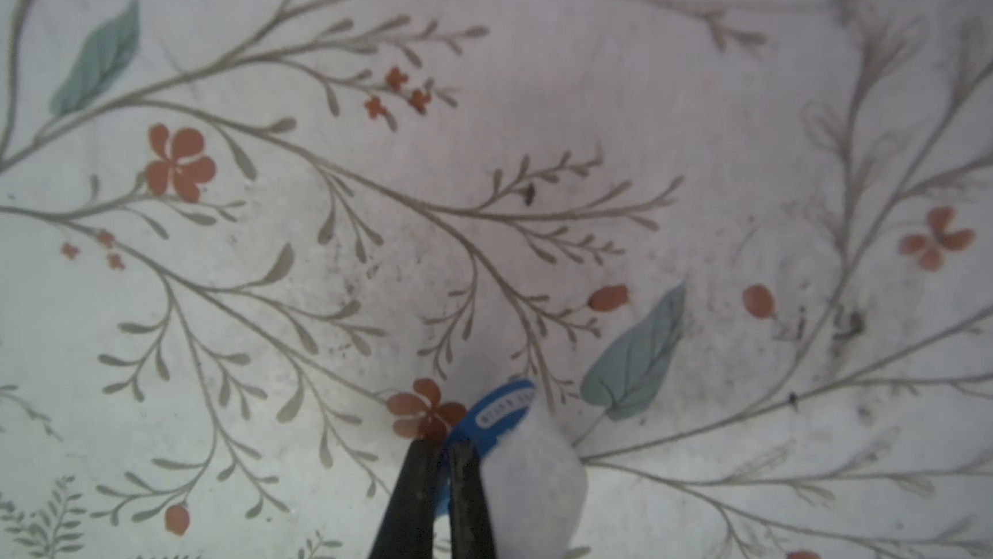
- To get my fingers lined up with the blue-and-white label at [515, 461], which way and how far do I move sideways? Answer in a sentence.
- The left-right offset of the blue-and-white label at [515, 461] with respect to the end effector is 1.6 cm right.
